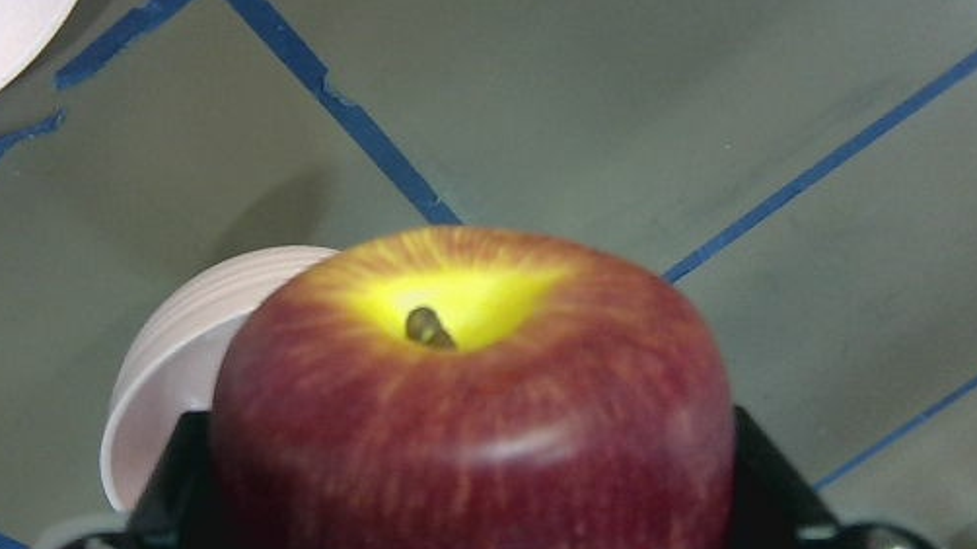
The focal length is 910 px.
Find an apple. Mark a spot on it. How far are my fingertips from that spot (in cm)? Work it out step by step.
Where the fingertips would meet: at (458, 445), depth ≈ 15.9 cm
Apple: at (470, 431), depth ≈ 10.4 cm
Forward = object depth - fingertip depth = 10.4 - 15.9 = -5.5 cm
Right of the fingertips ≈ -0.3 cm
Down from the fingertips ≈ -1.5 cm
Total distance = sqrt(forward^2 + right^2 + down^2) = sqrt((-5.5)^2 + (-0.3)^2 + (-1.5)^2) = 5.7 cm
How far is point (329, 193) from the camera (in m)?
0.334
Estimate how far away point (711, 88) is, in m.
0.355
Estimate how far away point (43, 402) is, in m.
0.353
